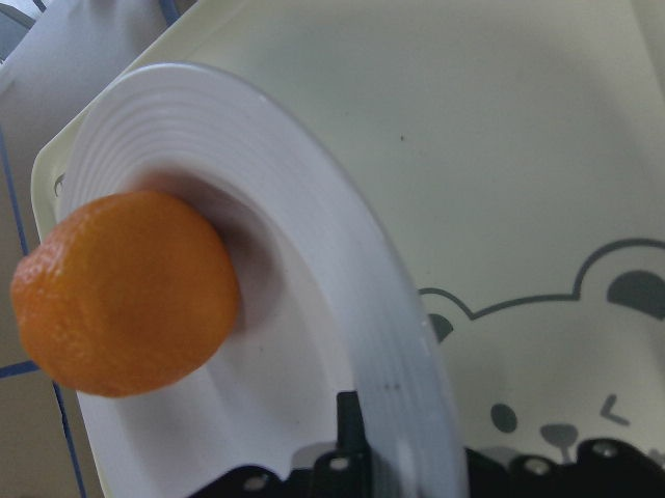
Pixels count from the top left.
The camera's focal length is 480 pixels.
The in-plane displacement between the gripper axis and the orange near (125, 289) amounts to 8.1 centimetres left and 4.6 centimetres up.
